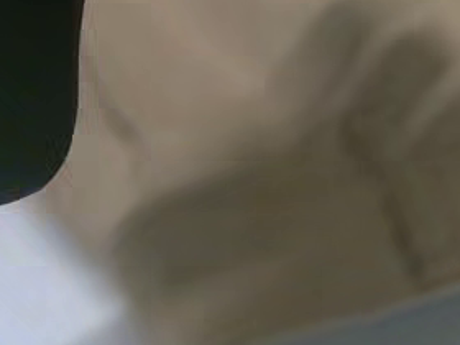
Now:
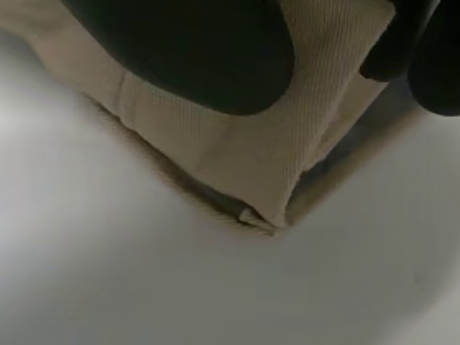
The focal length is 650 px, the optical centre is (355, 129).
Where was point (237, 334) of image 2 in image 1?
out of view
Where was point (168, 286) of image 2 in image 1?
out of view
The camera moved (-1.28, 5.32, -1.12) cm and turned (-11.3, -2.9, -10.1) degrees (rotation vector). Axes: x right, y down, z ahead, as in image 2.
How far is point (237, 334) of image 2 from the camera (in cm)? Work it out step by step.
Match in image 1: out of view, so can't triangulate
Depth ~ 13.9 cm
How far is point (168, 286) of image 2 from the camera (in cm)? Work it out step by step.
Match in image 1: out of view, so can't triangulate
Depth ~ 13.9 cm
